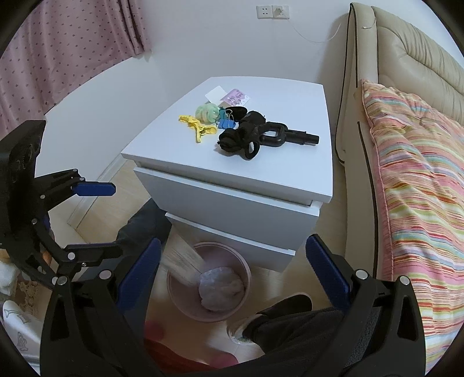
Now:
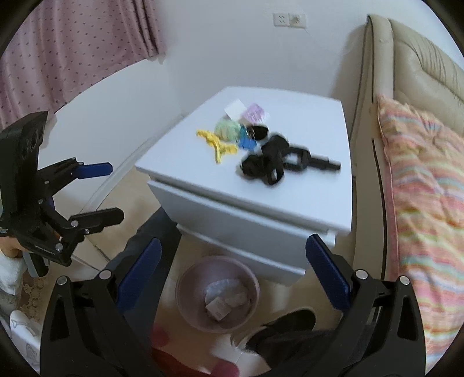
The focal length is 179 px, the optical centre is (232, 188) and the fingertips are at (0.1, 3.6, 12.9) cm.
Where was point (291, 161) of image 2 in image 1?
[268, 136]
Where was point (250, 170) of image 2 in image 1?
[227, 145]
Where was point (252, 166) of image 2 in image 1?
[229, 140]
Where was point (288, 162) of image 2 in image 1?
[265, 136]
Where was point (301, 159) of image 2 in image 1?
[278, 134]
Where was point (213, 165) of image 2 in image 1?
[194, 145]
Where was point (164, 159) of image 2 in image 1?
[149, 145]
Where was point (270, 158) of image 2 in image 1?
[246, 131]
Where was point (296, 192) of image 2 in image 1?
[275, 163]
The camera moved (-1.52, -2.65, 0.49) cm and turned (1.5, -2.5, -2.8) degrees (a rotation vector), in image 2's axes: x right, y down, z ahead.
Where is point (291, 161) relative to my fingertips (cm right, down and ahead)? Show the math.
Match in image 1: (268, 136)
Lens distortion: too large to triangulate
Depth by eye ≈ 22.7 cm
Right of the camera ≈ 7.8 cm
Down from the camera ≈ -3.6 cm
From the fingertips = (right, down, depth) − fingertips = (7.8, -3.6, 22.7) − (0.1, 3.6, 12.9) = (7.7, -7.2, 9.8) cm
Would the fingertips close on that exact spot? no
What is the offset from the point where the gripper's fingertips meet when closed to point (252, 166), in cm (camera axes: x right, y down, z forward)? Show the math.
Match in image 1: (229, 140)
Lens distortion: small
Without the rotation = (229, 140) rotated by (-1.5, 2.5, 2.8) degrees = (239, 145)
Parallax in y = 145 − 166 = -21 px
Pixels from centre = 145 − 188 = -43 px
Depth = (focal length × move down − pixels from centre × move ahead) / parallax = (179 × (-2.65) − (-43) × 0.49) / (-21) = (-474.35 − (-21.07)) / (-21) = -453.28 / (-21) = 21.6 cm
Right of the camera = (x − centre x) × depth / focal length = (252 − 232) × 21.6 / 179 = 2.4 cm
Down from the camera = (y − centre y) × depth / focal length = (166 − 188) × 21.6 / 179 = -2.7 cm
From the fingertips = (right, down, depth) − fingertips = (2.4, -2.7, 21.6) − (0.1, 3.6, 12.9) = (2.3, -6.3, 8.7) cm
Would the fingertips close on that exact spot? no
